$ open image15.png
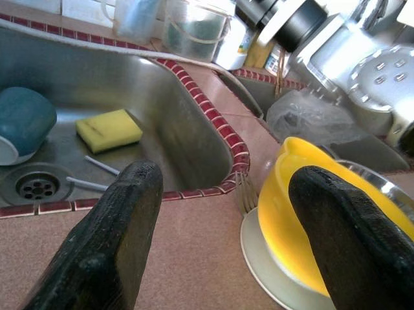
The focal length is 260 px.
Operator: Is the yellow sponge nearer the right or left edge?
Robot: left
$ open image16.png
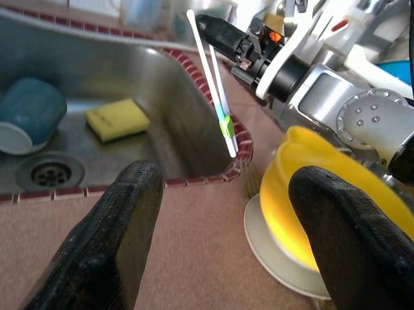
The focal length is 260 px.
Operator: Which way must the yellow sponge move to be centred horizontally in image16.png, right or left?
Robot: right
